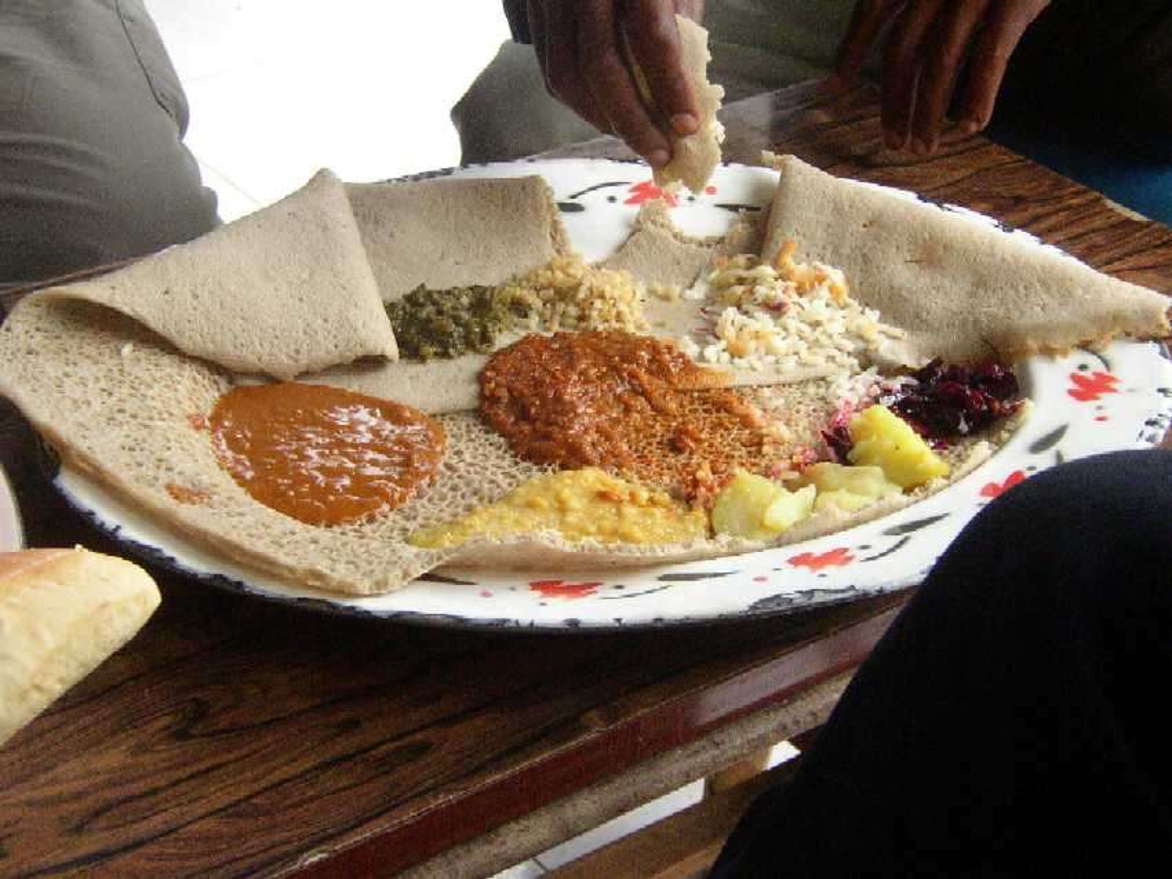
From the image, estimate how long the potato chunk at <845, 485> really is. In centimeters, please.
4.6 cm
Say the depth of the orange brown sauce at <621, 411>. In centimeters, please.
87.5 cm
